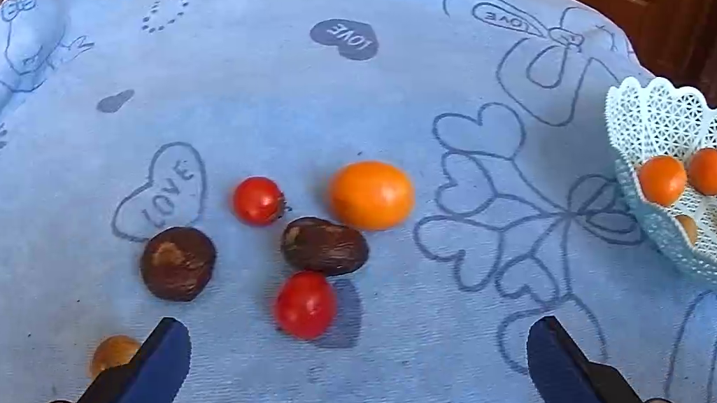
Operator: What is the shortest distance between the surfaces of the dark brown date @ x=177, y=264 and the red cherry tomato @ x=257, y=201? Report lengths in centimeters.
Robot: roughly 3 cm
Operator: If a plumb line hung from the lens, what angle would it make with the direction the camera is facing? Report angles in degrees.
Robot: roughly 42 degrees
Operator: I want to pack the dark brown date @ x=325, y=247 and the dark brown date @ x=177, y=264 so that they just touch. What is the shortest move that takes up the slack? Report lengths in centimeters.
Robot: roughly 3 cm
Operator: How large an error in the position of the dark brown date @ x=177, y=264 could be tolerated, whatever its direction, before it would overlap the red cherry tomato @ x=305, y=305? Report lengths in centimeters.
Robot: roughly 4 cm
